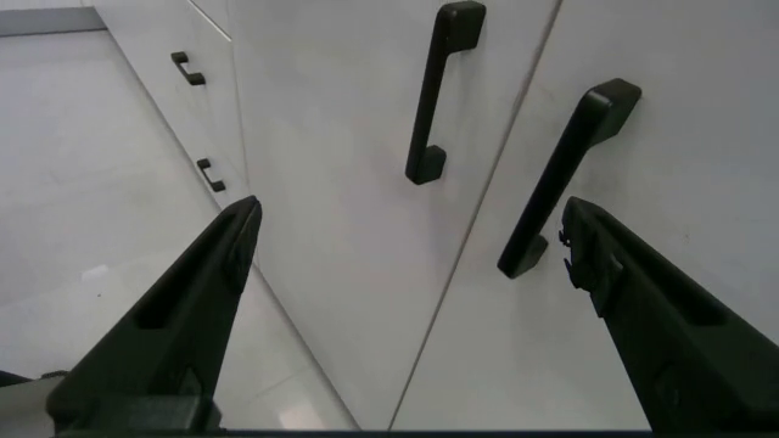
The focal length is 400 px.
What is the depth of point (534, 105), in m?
0.17
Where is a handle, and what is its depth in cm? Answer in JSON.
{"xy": [606, 102], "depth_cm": 12.4}
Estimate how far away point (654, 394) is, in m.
0.08
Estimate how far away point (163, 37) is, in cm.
76.7
